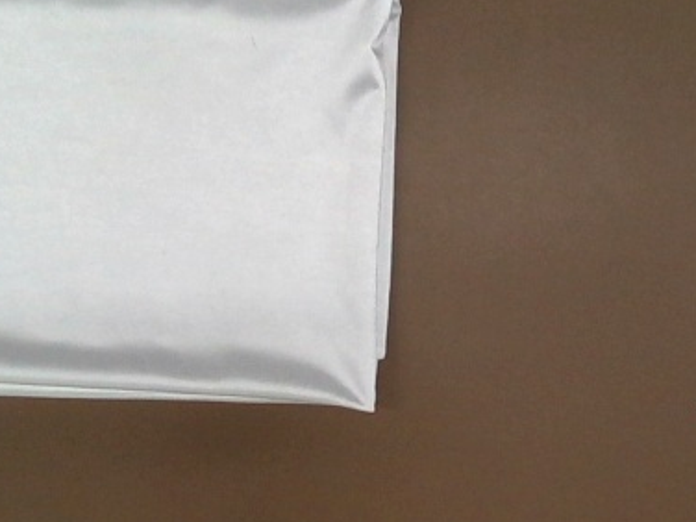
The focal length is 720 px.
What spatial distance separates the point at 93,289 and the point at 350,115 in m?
0.249

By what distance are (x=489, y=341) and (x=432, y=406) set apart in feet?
0.238

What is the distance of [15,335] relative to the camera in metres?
0.590

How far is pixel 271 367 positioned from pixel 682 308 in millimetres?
346

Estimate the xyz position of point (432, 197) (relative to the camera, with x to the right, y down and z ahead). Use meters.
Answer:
(0.069, -0.051, 0.586)

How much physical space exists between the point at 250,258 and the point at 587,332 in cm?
28.5

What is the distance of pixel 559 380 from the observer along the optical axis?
1.934 feet

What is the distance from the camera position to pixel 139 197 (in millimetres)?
587

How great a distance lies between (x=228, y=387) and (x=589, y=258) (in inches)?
12.42

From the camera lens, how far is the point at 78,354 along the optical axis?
0.590 meters

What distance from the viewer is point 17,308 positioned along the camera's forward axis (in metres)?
0.590

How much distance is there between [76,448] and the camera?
0.603 metres

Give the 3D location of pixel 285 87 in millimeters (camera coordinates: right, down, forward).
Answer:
(-48, -135, 580)

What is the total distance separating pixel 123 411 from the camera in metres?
0.600

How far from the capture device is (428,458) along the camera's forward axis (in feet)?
1.953

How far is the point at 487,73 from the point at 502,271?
160 mm

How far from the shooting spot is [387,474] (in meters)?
0.597

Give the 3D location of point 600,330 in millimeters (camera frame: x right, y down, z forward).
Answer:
(212, 58, 587)
